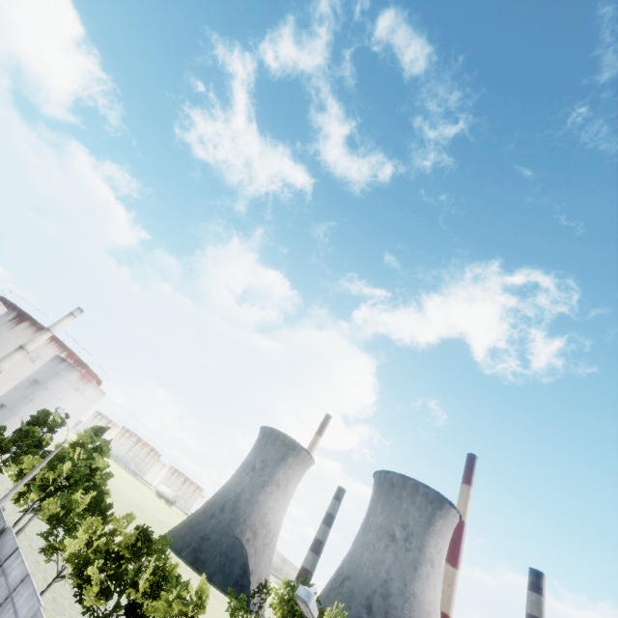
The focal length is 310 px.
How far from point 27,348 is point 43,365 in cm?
771

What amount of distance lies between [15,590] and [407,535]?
267ft

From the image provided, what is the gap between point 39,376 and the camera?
60.2 metres

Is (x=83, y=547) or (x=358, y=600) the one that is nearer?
(x=83, y=547)

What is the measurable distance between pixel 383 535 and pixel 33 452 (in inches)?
3041

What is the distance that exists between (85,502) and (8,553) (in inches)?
307

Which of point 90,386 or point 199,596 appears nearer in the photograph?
point 199,596

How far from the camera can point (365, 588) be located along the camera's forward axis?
6819cm

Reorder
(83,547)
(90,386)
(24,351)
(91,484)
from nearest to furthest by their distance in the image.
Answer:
(83,547)
(91,484)
(24,351)
(90,386)

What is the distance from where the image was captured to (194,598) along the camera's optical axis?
1689 cm

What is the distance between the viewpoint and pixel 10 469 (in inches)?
1252

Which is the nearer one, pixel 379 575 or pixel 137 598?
pixel 137 598

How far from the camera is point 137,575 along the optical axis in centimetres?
2125

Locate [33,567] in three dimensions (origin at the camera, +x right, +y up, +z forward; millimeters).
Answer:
(-24702, -23145, 27688)

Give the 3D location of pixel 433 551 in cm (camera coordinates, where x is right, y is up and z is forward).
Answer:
(2982, -5836, 7425)

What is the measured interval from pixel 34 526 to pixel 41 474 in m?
20.0

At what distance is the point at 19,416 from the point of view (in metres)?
55.8

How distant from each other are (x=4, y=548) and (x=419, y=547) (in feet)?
271

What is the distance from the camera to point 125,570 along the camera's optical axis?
18609 millimetres

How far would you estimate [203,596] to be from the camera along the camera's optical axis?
691 inches

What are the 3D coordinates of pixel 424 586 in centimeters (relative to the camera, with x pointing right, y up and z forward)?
(2588, -6227, 6931)

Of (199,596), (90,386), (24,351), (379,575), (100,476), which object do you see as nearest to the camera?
(199,596)

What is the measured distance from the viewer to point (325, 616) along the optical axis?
38.8ft
